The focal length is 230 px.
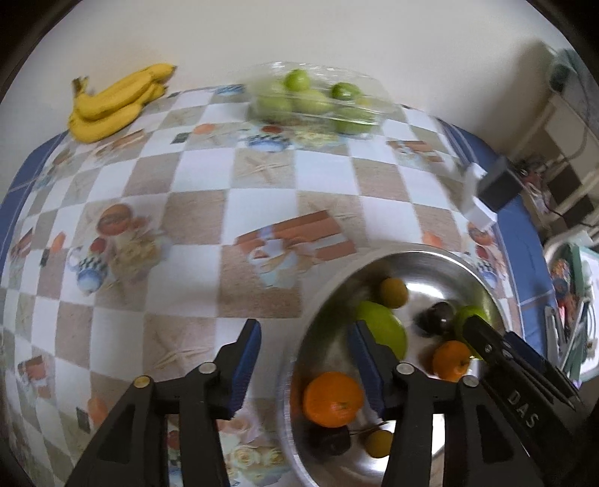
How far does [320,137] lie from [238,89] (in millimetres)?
194

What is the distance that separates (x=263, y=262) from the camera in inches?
7.42

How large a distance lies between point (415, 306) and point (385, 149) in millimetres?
210

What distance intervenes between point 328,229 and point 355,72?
289 millimetres

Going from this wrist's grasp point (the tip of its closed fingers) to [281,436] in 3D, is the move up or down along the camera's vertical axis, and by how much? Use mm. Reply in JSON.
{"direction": "down", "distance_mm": 72}

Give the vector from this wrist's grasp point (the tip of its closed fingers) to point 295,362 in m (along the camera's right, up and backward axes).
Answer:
(-0.005, -0.026, -0.003)

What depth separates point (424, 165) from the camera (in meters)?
0.27

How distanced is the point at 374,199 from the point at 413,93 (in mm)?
306

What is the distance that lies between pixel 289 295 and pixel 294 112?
219 millimetres

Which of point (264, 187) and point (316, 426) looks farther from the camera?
point (264, 187)

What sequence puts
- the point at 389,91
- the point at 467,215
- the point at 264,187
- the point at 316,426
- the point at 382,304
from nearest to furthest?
1. the point at 316,426
2. the point at 382,304
3. the point at 264,187
4. the point at 467,215
5. the point at 389,91

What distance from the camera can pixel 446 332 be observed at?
0.563 feet

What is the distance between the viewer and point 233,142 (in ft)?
0.78

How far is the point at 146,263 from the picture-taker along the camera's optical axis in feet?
0.57

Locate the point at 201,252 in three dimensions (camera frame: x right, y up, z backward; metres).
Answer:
(-0.087, 0.010, -0.185)

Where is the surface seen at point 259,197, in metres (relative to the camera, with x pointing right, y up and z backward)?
(-0.042, 0.063, -0.212)

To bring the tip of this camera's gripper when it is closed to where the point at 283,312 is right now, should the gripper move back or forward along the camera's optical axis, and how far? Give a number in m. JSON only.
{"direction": "forward", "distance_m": 0.046}

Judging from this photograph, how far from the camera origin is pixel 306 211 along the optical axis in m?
0.21

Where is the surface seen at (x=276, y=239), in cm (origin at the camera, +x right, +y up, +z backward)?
(-2.4, 2.1, -19.8)

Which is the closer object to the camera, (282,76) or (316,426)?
(316,426)

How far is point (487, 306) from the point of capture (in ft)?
0.58

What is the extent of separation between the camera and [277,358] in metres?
0.16

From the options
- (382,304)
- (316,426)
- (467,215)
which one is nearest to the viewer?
(316,426)

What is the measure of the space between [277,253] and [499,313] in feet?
0.76

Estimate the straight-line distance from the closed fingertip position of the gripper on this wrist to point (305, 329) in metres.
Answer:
0.01

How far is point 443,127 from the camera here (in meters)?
0.34

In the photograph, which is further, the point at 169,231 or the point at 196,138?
the point at 196,138
